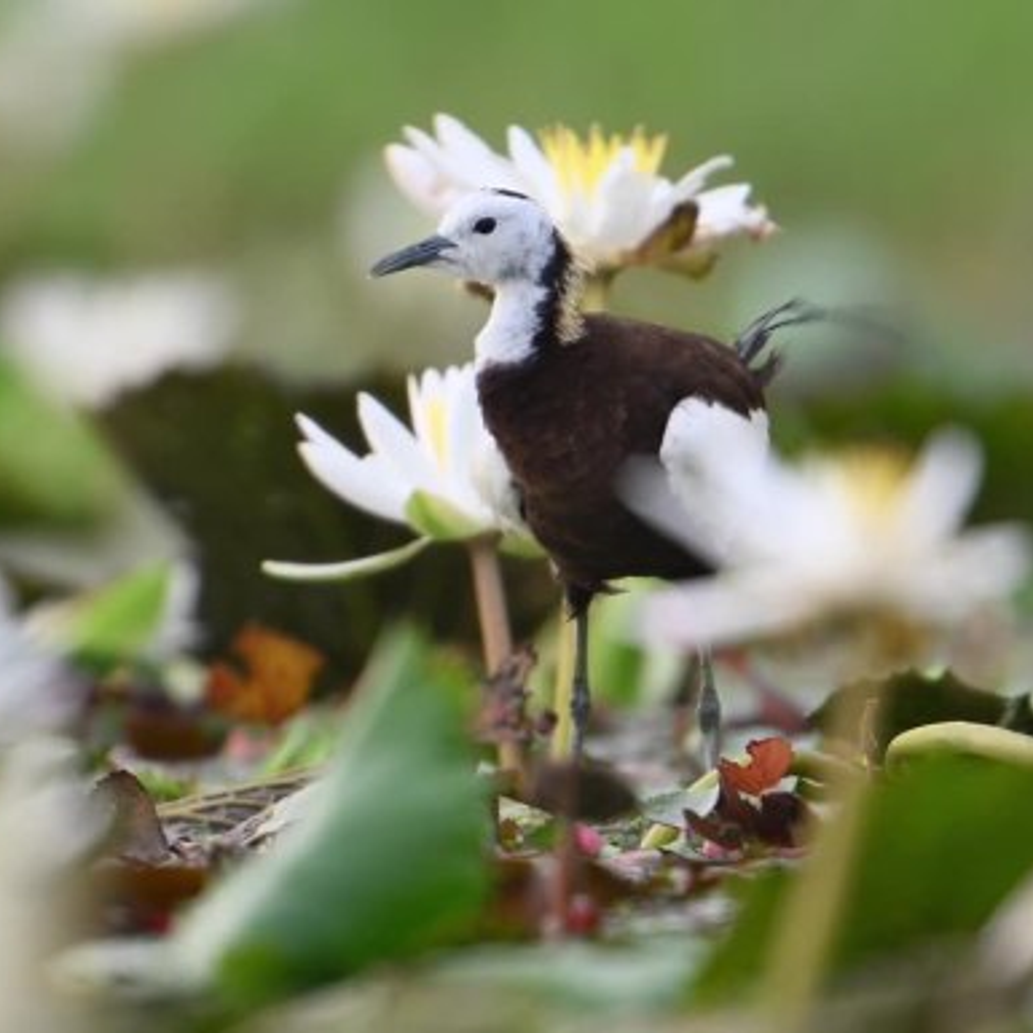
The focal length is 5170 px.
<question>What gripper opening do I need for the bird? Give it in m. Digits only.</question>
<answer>0.12</answer>
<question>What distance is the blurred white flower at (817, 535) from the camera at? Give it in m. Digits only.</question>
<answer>1.42</answer>
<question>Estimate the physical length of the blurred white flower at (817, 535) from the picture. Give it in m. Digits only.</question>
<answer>0.11</answer>
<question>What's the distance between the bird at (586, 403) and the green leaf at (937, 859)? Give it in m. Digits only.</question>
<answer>0.34</answer>
